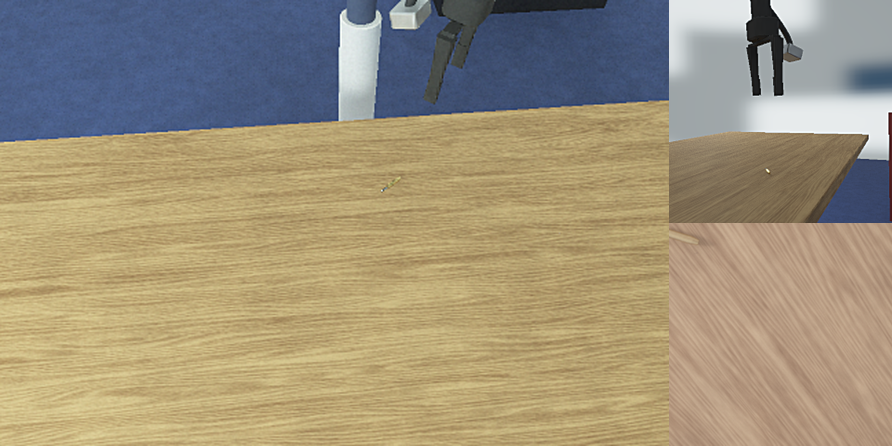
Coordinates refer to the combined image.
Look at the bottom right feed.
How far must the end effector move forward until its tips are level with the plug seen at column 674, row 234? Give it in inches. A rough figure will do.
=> about 7 in
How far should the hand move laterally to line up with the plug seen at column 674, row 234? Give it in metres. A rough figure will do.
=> 0.06 m to the left
